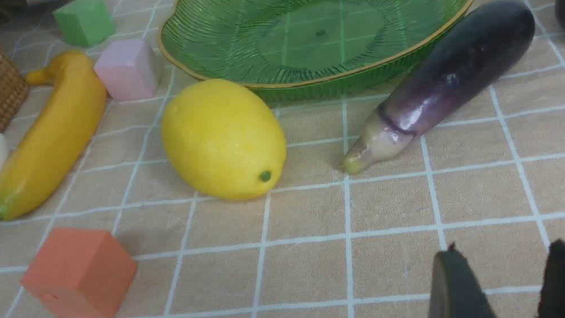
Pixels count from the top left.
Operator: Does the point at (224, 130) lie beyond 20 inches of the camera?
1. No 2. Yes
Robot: 1
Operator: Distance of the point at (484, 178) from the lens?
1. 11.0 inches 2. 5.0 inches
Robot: 1
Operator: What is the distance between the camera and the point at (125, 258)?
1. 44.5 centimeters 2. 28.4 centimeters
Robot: 2
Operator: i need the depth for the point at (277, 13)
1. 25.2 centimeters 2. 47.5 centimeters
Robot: 2
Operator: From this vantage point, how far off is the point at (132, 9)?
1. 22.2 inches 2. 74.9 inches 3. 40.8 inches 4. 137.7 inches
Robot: 1
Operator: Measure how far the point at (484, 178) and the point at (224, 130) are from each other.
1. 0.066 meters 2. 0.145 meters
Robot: 2
